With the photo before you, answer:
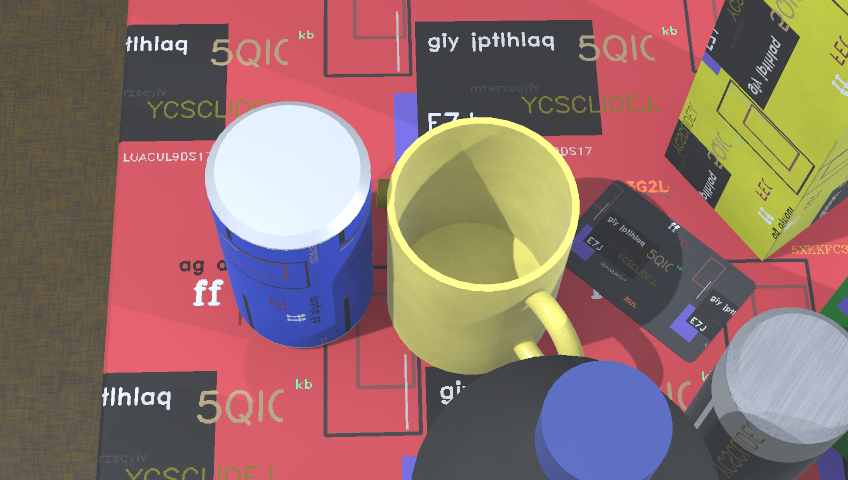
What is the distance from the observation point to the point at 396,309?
2.078 ft

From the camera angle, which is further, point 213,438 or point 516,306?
point 213,438

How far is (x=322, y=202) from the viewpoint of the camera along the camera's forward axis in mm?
550

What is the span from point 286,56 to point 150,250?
125 millimetres

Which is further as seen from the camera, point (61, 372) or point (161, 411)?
point (61, 372)

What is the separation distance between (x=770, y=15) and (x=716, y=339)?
0.173m

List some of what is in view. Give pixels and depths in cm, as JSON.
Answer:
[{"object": "card", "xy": [656, 271], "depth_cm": 67.4}, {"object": "mug", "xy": [480, 233], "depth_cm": 67.6}]

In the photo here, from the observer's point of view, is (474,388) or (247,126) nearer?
(474,388)

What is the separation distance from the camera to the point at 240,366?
0.650m

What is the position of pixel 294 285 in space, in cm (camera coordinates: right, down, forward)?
(-5.4, 1.9, 58.0)

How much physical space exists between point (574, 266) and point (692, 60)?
0.134m

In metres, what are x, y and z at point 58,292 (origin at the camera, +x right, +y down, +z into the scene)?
(-0.420, 0.060, 1.613)

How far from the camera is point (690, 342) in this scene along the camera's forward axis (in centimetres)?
65.9

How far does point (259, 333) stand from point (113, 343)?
0.068 m

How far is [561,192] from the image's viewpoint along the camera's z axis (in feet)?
1.945

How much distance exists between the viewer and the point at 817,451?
0.521 meters

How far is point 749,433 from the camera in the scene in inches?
20.39

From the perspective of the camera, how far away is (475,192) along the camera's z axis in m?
0.648
